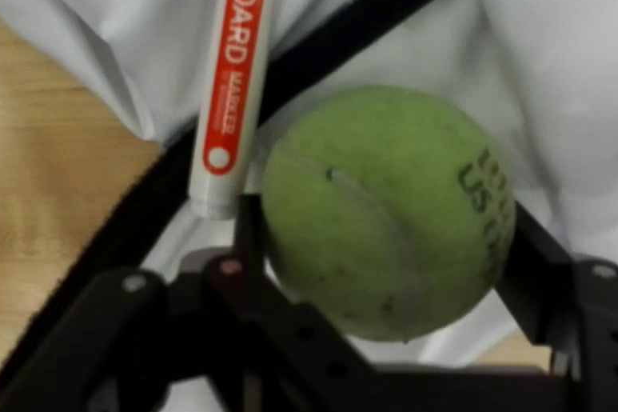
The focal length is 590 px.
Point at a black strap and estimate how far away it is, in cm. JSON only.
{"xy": [370, 18], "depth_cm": 15.4}
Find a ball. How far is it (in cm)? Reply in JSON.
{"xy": [388, 195], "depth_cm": 12.3}
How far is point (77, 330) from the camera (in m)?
0.098
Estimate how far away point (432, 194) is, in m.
0.124
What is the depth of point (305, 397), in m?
0.081
